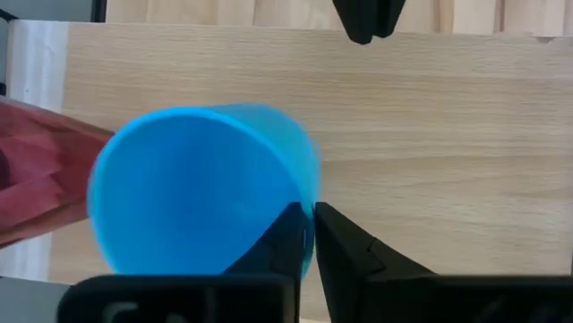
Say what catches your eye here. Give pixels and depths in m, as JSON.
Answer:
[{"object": "mug", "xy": [198, 194], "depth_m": 0.136}]

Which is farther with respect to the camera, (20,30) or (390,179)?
(20,30)

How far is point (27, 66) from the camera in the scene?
8.69 inches

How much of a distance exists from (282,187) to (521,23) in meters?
0.352

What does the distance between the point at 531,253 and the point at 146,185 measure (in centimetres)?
22.1

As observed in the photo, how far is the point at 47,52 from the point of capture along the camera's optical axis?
221 millimetres

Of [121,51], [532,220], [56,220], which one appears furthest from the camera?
[121,51]

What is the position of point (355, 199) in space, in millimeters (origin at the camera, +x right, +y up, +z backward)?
(46, -24, -192)

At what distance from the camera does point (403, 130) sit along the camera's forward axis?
7.45 inches

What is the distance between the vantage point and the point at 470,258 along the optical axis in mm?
182

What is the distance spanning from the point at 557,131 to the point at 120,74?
296mm

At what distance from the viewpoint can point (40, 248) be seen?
0.223m

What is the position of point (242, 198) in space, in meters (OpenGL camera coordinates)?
(-0.021, -0.017, -0.142)

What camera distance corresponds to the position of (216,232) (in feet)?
0.438

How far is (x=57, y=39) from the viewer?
221 millimetres

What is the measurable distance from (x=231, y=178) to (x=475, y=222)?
15.5 centimetres

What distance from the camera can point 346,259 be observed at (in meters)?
0.071

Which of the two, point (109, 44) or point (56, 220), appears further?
point (109, 44)
